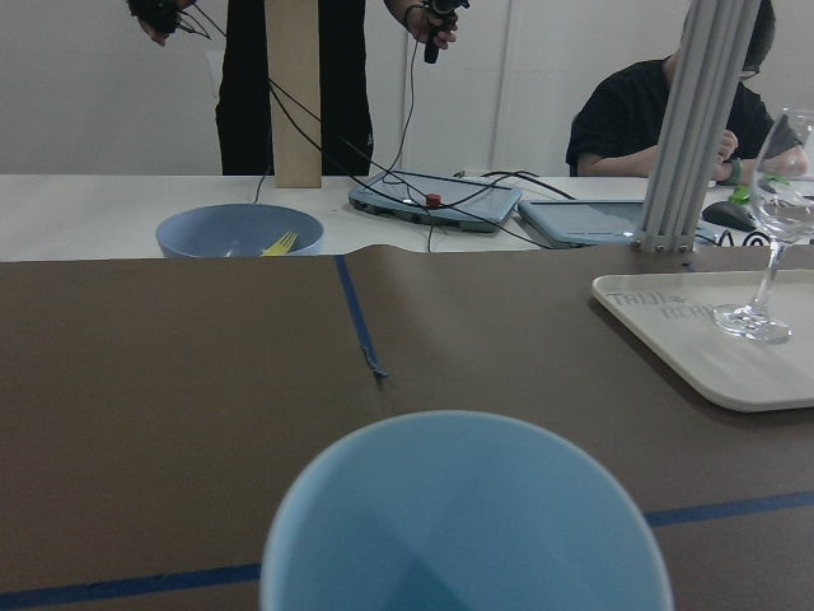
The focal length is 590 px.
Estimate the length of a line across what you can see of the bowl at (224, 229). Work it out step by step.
Real size: about 19.6 cm
Edges: (156, 232), (323, 228)
Size in the image = sqrt((323 - 156)^2 + (232 - 228)^2) = 167 px
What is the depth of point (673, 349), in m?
0.51
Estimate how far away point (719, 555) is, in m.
0.32
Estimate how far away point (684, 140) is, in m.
0.65
